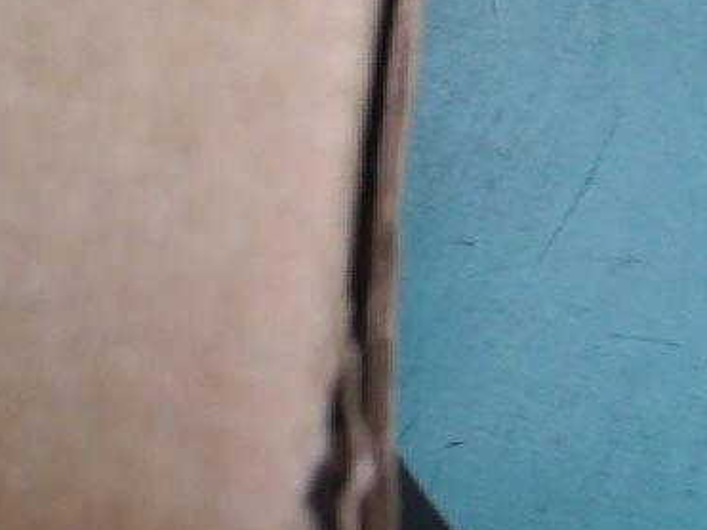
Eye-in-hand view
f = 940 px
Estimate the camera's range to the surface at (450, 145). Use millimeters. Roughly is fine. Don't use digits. Two hundred fifty-seven millimetres
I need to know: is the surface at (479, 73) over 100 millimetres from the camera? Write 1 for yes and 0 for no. 1
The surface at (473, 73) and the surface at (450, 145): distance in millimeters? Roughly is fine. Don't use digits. Twenty-one millimetres
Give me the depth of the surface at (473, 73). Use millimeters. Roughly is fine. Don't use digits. Two hundred fifty-seven millimetres
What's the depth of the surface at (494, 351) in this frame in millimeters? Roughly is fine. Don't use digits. Two hundred sixty-one millimetres
